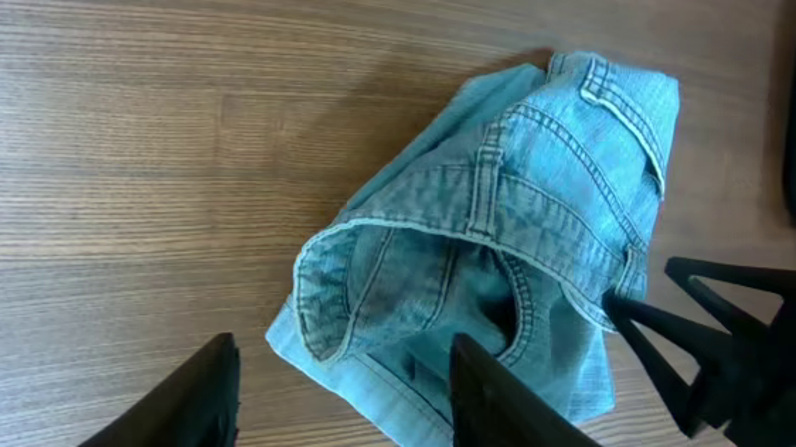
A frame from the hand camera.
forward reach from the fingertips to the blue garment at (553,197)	147 mm.
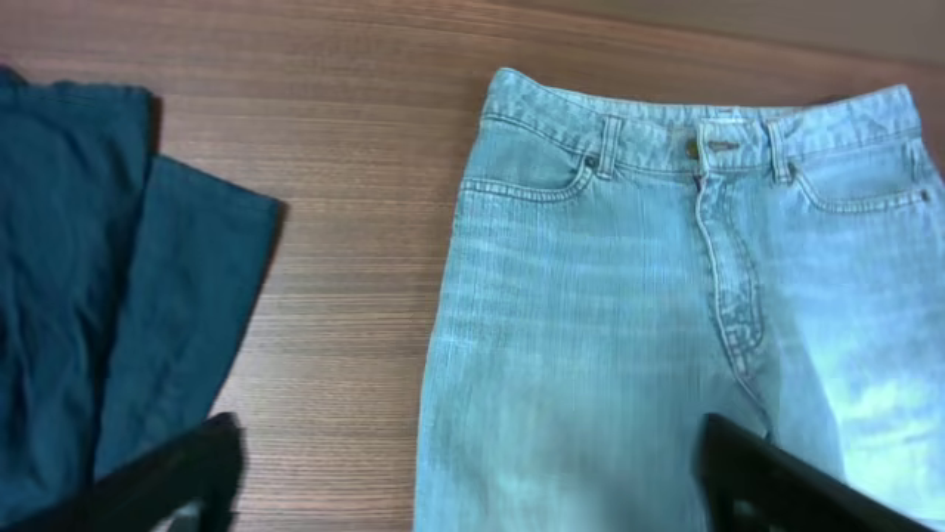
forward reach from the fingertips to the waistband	307 mm.
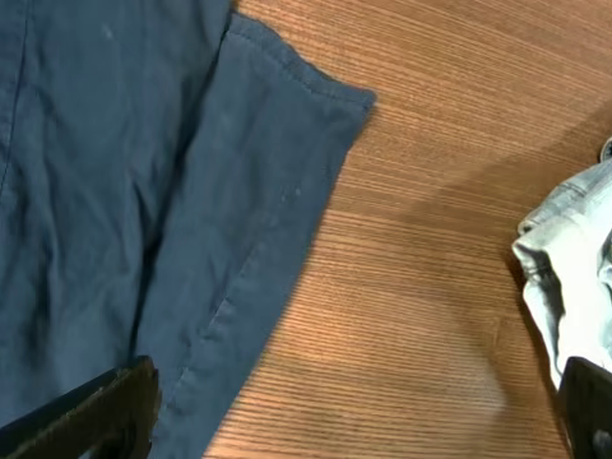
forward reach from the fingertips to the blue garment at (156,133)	115 mm.
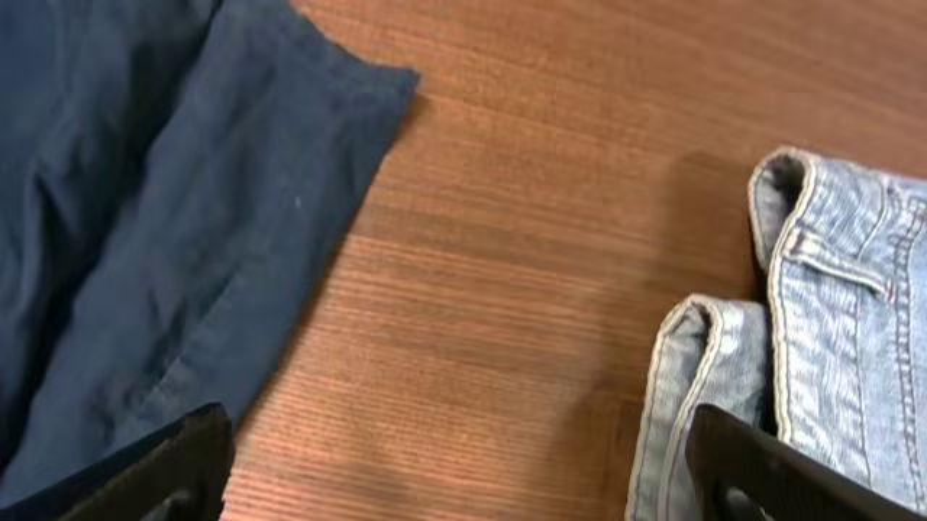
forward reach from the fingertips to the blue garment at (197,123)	102 mm.
